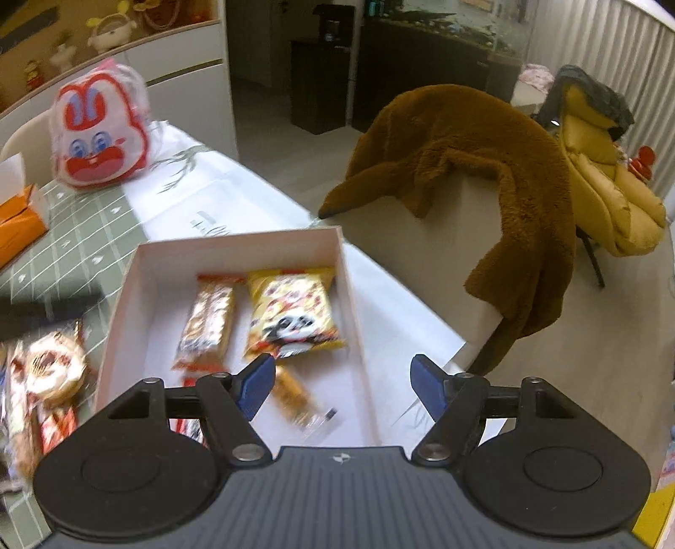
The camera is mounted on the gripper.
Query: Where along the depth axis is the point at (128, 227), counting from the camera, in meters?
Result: 0.360
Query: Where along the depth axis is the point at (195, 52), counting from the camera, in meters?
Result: 0.951
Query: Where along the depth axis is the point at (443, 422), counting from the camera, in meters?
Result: 0.068
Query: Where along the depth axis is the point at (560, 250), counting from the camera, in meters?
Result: 0.402
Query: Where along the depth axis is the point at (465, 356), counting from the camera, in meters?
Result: 0.568
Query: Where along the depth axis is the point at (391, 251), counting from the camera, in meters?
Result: 0.720
